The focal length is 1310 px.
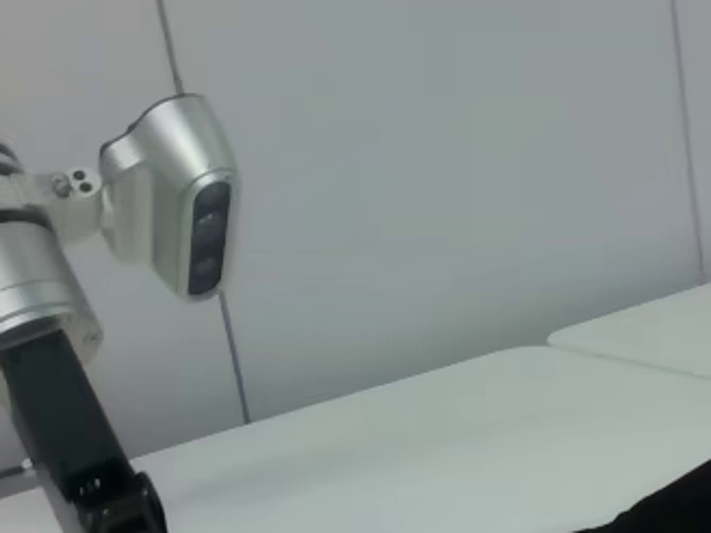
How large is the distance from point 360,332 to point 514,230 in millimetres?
142

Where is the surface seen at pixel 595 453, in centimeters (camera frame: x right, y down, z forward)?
(12.4, 9.7, 67.1)

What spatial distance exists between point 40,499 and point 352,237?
0.954 ft

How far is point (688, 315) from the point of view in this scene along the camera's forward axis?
3.067 feet

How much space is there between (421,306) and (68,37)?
309 mm

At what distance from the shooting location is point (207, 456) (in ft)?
2.628

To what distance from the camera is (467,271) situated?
0.973 m

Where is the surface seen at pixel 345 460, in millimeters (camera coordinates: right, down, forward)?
(-6, 110, 738)

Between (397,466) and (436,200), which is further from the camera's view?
(436,200)

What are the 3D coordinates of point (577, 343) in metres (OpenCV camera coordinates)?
(0.155, 0.053, 0.907)

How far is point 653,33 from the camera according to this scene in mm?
1006

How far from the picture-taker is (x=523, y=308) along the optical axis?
99.5cm

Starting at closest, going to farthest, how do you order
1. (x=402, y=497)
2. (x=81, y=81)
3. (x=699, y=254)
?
(x=402, y=497) → (x=81, y=81) → (x=699, y=254)

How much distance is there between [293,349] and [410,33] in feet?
0.780

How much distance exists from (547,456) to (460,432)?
3.26 inches

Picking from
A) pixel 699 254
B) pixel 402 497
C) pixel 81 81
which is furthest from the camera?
pixel 699 254

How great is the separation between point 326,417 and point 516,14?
334 millimetres

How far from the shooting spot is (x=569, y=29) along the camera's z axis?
97.9 cm

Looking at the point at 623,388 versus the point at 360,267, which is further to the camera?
the point at 360,267

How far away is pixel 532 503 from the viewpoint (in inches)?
24.27

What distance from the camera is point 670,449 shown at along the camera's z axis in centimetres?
65.6

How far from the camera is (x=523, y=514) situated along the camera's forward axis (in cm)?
60.5
